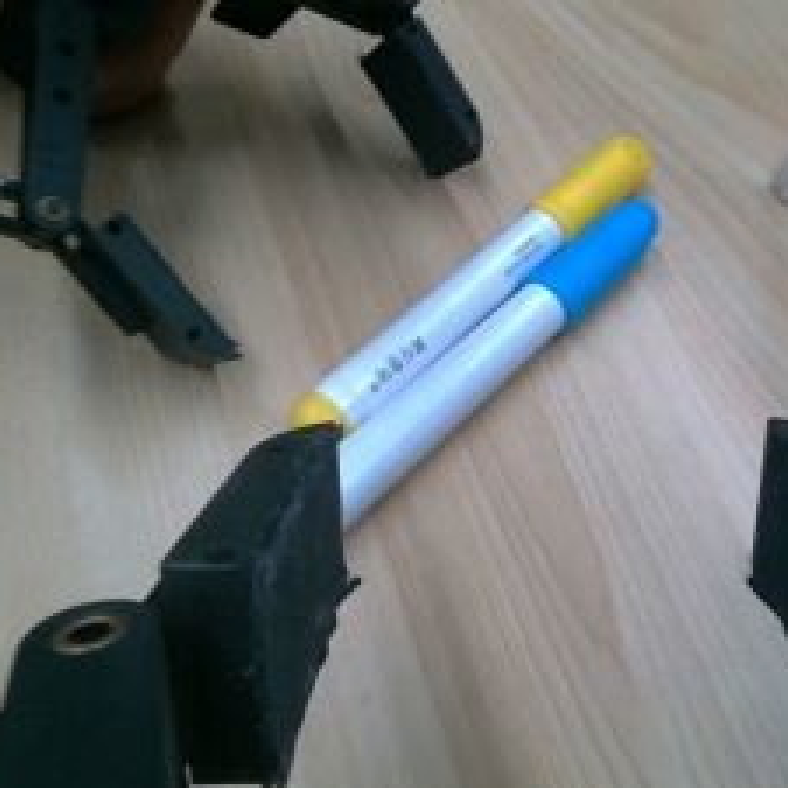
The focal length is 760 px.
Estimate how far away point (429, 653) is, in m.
0.157
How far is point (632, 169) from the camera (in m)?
0.220
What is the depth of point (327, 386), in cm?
17.2
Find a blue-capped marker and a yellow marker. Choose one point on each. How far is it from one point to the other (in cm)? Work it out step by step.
Blue-capped marker: pixel (572, 281), depth ≈ 19.3 cm
Yellow marker: pixel (597, 183), depth ≈ 21.3 cm
Gap in the image plane ≈ 3.2 cm
Depth gap = 21.3 - 19.3 = 2.0 cm
Distance = √(gap in the image plane² + depth gap²) = √(3.2² + 2.0²) = 3.8 cm
